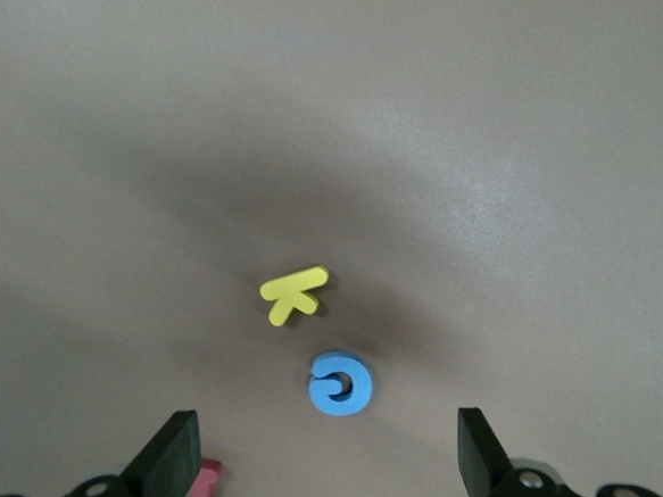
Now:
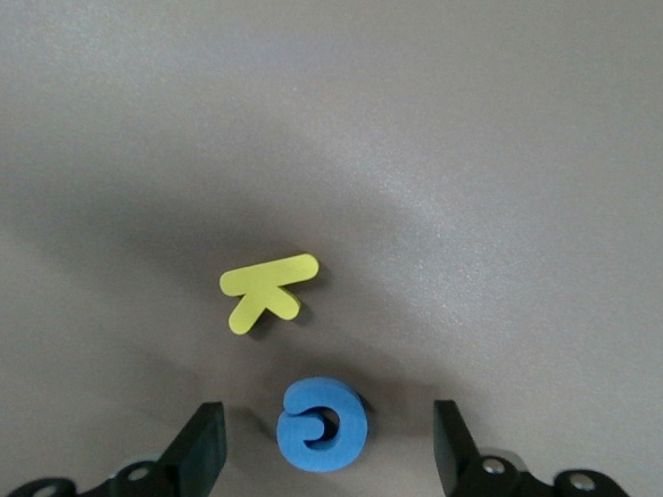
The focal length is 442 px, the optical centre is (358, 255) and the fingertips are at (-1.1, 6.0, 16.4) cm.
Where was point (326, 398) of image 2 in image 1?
[341, 366]
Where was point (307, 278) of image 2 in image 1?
[320, 284]
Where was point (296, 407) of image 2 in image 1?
[320, 373]
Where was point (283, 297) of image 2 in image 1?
[305, 298]
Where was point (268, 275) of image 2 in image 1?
[293, 284]
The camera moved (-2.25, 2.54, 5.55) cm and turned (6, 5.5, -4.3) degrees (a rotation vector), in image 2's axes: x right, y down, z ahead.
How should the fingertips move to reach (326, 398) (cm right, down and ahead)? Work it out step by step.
Match in image 1: (341, 366)
Lens distortion: small
Corrected for the turn = (341, 366) rotated by (-6, -5.5, 4.3) degrees = (286, 415)
Disparity in x = 286 - 326 = -40 px
Pixels from centre = 286 - 358 = -72 px
Depth = (focal length × move right - pixels from centre × move ahead) / disparity = (442 × (-2.25) - (-72) × 5.55) / (-40) = (-994.5 - (-399.6)) / (-40) = -594.9 / (-40) = 14.9 cm
Right of the camera = (x - centre x) × depth / focal length = (326 - 358) × 14.9 / 442 = -1.1 cm
Down from the camera = (y - centre y) × depth / focal length = (398 - 255) × 14.9 / 442 = 4.8 cm
Offset = (right, down, depth) - fingertips = (-1.1, 4.8, 14.9) - (-1.1, 6.0, 16.4) = (0.0, -1.2, -1.5) cm
Between the fingers? maybe
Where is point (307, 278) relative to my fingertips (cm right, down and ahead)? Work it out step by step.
Match in image 1: (320, 284)
Lens distortion: small
Corrected for the turn = (320, 284) rotated by (-6, -5.5, 4.3) degrees = (272, 327)
Disparity in y = 327 - 278 = 49 px
Pixels from centre = 327 - 255 = 72 px
Depth = (focal length × move down - pixels from centre × move ahead) / disparity = (442 × 2.54 - 72 × 5.55) / 49 = (1122.68 - 399.6) / 49 = 723.08 / 49 = 14.8 cm
Right of the camera = (x - centre x) × depth / focal length = (307 - 358) × 14.8 / 442 = -1.7 cm
Down from the camera = (y - centre y) × depth / focal length = (278 - 255) × 14.8 / 442 = 0.8 cm
Offset = (right, down, depth) - fingertips = (-1.7, 0.8, 14.8) - (-1.1, 6.0, 16.4) = (-0.6, -5.2, -1.6) cm
Between the fingers? no
